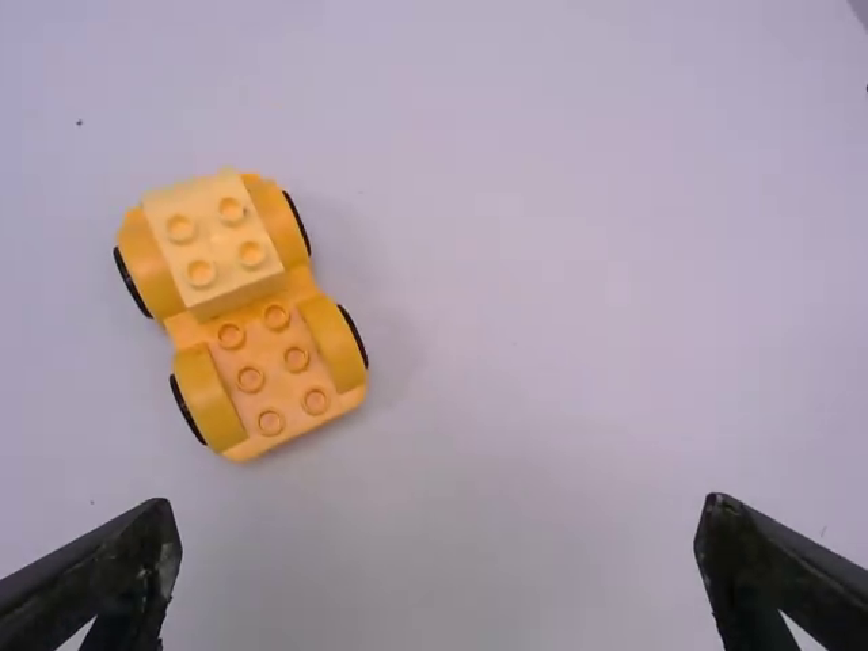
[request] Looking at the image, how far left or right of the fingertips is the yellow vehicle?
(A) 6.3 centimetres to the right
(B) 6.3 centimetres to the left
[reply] B
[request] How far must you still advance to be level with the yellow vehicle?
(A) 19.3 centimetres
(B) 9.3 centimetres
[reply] B
